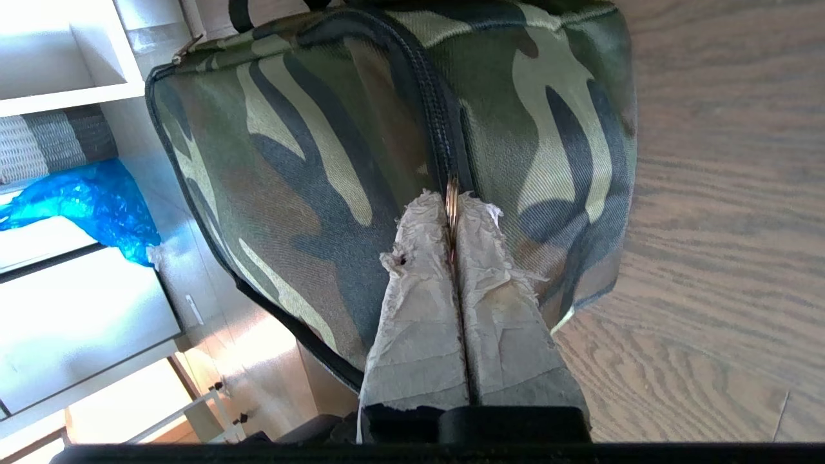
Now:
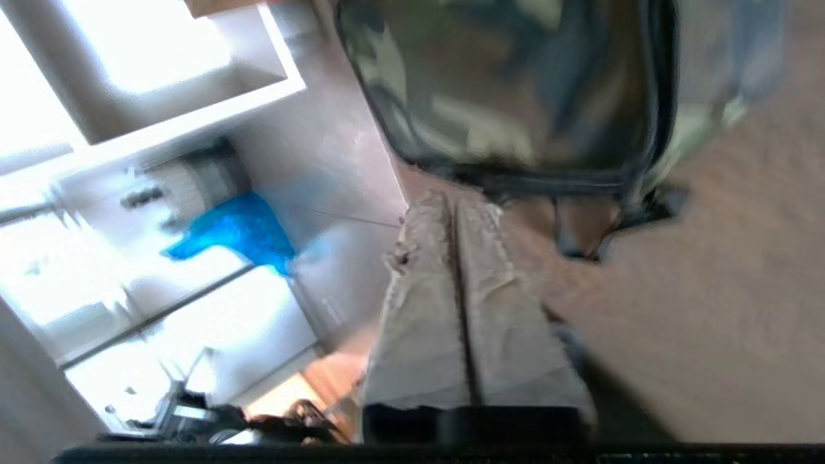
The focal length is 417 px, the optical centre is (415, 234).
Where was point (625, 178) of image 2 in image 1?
hidden
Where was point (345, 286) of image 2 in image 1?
[207, 294]
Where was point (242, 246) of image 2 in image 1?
[93, 223]
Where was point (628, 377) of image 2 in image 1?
out of view
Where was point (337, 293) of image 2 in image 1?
[200, 297]
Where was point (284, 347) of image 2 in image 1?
[140, 334]
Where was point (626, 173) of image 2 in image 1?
hidden
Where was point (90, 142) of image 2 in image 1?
out of view
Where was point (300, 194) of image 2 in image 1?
[166, 187]
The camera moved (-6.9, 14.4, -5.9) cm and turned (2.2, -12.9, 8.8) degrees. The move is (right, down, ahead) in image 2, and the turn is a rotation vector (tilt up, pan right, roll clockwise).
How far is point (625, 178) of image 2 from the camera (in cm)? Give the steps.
In image 1: hidden, so can't triangulate
Depth by eye ≈ 27.3 cm
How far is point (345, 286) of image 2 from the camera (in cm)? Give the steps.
In image 1: (207, 294)
Lens distortion: small
With the camera's turn undone = (207, 294) rotated by (-2.2, 12.9, -8.8) degrees = (324, 327)
Parallax in y = 327 − 286 = 41 px
Pixels from centre = 327 − 234 = 93 px
Depth = (focal length × move down − pixels from centre × move ahead) / parallax = (417 × 14.4 − 93 × (-5.9)) / 41 = (6004.8 − (-548.7)) / 41 = 6553.5 / 41 = 159.8 cm
